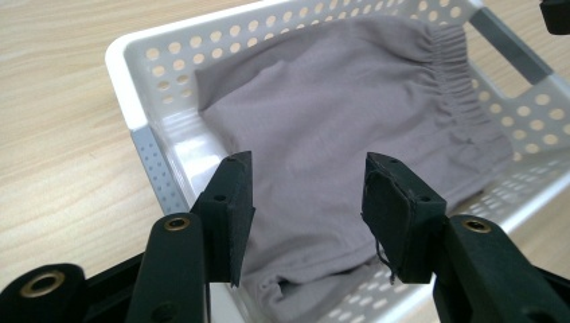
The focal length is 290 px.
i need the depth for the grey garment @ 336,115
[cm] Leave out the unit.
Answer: 24.2
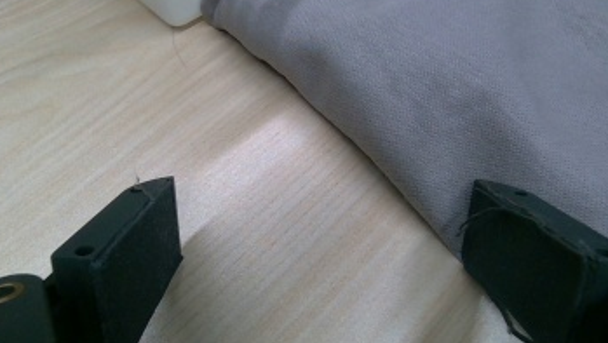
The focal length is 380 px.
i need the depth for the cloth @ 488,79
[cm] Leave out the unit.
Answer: 11.4
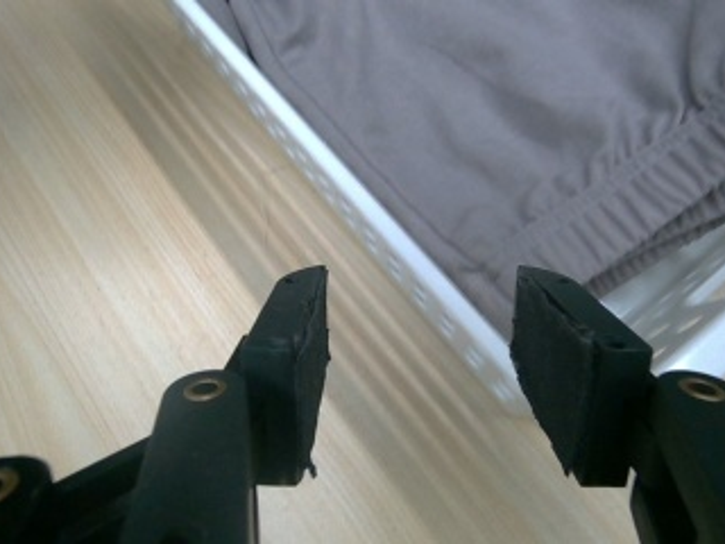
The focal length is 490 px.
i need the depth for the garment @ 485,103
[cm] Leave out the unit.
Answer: 21.6
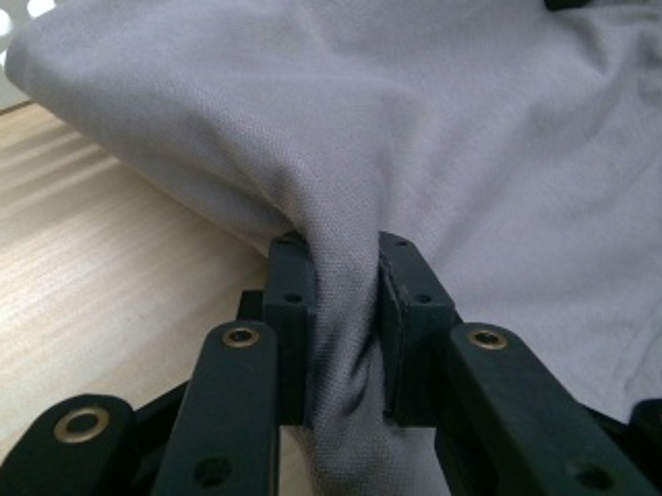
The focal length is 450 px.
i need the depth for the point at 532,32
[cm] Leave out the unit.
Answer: 18.0
